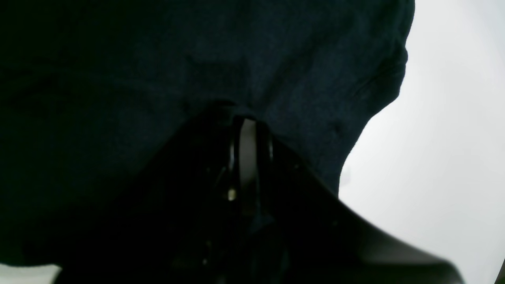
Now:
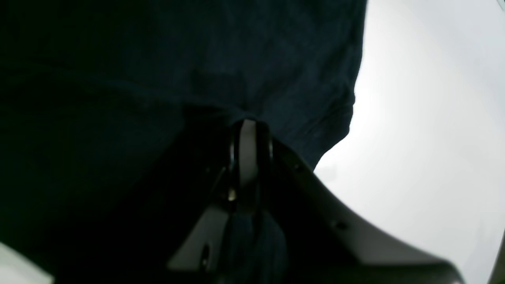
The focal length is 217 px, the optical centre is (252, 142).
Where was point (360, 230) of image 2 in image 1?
on the gripper
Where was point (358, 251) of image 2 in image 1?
on the gripper
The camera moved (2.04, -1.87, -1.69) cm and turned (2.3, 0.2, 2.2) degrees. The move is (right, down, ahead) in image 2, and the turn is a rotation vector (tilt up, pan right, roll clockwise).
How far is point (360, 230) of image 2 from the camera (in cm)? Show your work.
Same point in image 1: it moves with the camera, so can't triangulate
Estimated depth ≈ 5.4 cm
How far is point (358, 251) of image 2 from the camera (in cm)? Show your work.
Same point in image 1: it moves with the camera, so can't triangulate
Estimated depth ≈ 4.8 cm
